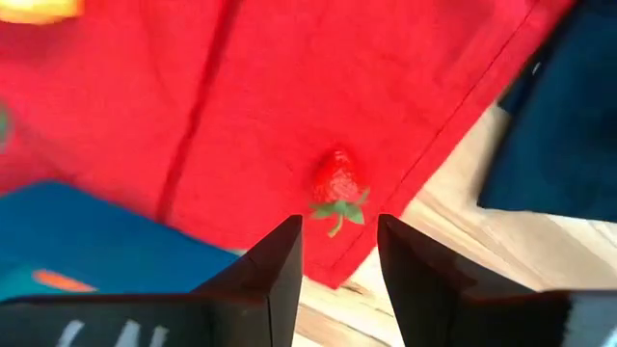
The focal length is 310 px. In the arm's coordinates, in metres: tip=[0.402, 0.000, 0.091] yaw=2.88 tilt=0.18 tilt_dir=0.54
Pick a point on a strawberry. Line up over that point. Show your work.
Strawberry: at (336, 182)
Where the gripper would land: (350, 134)
Error right in the image ~ -0.007 m
Error up in the image ~ -0.021 m
Image right, in the arm's axes = (cos(yaw), sin(yaw)) = (cos(2.88), sin(2.88)) = (-0.966, 0.259)
Image up, in the arm's axes = (-sin(yaw), cos(yaw)) = (-0.259, -0.966)
Move = error right * image right + error up * image up = -0.007 * (-0.966, 0.259) + (-0.021) * (-0.259, -0.966) = (0.012, 0.018) m
Goal = tip + move = (0.402, 0.000) + (0.012, 0.018) = (0.414, 0.018) m
Distance to move = sqrt(0.012**2 + 0.018**2) = 0.022 m
Lined up before moving (within 0.02 m)? 0.022 >= 0.02, so no
